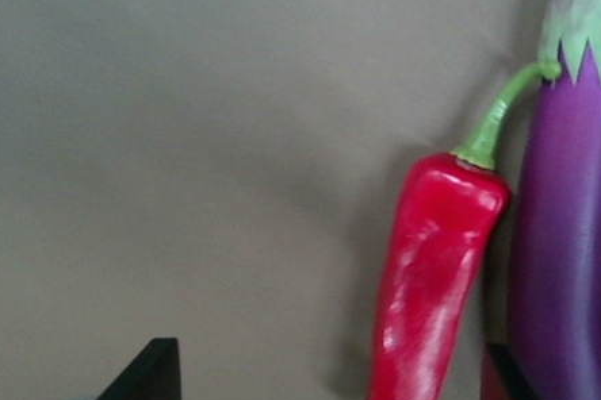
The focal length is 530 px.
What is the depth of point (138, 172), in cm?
24.9
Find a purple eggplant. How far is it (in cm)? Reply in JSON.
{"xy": [598, 14], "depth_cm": 18.1}
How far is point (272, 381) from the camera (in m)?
0.258
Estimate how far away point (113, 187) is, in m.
0.252
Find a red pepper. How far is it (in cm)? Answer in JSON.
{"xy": [455, 197], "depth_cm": 20.3}
